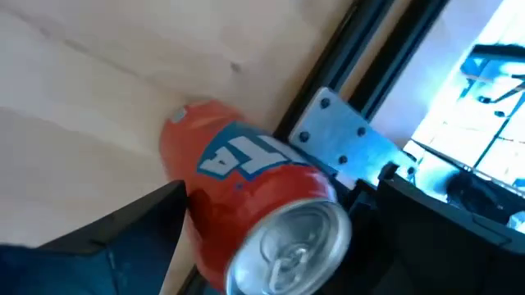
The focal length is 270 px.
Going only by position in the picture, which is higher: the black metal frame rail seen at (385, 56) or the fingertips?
The black metal frame rail seen at (385, 56) is higher in the picture.
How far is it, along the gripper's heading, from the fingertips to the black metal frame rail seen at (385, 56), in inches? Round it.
Close to 6 in.
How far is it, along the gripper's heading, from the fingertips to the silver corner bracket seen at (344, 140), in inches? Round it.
Close to 5 in.
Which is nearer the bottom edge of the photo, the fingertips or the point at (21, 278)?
The point at (21, 278) is nearer the bottom of the photo than the fingertips.
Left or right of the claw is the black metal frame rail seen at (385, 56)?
Should be right.
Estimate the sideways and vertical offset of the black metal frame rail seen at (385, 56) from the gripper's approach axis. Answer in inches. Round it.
Move the gripper 4 in to the right and 2 in up.
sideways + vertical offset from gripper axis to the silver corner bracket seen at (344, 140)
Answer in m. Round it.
In gripper coordinates, pointing the fingers straight at the silver corner bracket seen at (344, 140) calls for a shift of 0.06 m to the right and 0.02 m down.
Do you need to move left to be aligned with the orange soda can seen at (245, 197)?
Yes.
